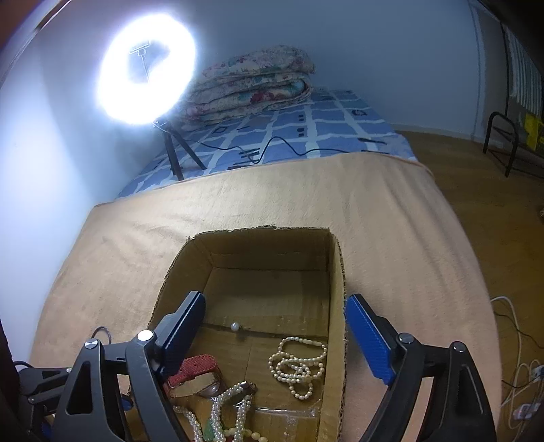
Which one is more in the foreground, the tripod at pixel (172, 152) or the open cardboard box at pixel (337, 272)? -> the open cardboard box
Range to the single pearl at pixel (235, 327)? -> about 20.8 centimeters
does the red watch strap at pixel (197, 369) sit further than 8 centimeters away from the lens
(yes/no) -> yes
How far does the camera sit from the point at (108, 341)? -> about 22.2 centimeters
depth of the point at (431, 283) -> about 19.1 centimeters
